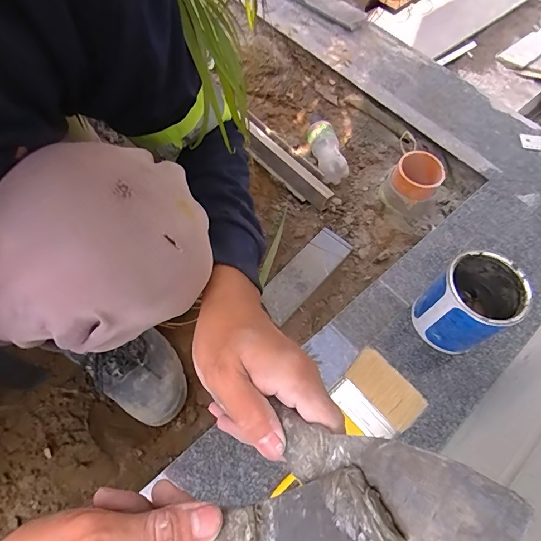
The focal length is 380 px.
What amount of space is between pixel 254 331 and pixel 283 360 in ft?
0.091

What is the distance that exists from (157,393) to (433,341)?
0.398 metres

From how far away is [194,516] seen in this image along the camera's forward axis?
0.627ft

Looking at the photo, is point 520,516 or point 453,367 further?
point 453,367

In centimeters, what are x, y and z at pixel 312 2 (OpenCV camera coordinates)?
(10.5, -66.7, 95.7)

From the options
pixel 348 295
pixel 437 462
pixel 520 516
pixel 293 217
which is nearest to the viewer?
pixel 520 516

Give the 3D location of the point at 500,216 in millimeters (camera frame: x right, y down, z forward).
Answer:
(402, -95, 674)

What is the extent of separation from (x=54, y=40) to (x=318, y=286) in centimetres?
56.6

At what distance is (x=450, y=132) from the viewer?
0.781 metres

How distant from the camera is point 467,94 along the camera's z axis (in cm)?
81.9

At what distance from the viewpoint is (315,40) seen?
890 millimetres

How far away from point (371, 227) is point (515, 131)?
0.355m

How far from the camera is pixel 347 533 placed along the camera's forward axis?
7.50 inches

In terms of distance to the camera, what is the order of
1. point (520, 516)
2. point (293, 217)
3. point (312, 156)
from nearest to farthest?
point (520, 516) < point (293, 217) < point (312, 156)

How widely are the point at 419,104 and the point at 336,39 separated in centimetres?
27.5

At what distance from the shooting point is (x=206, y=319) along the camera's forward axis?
10.52 inches

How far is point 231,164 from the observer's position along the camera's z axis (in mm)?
360

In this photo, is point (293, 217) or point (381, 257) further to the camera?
point (293, 217)

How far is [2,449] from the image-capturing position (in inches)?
21.34

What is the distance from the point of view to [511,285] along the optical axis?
49.8 centimetres

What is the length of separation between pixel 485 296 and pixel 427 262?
4.00 inches

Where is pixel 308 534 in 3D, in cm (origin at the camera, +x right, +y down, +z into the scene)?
(1.9, 13.4, 19.4)

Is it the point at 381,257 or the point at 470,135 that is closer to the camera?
the point at 381,257
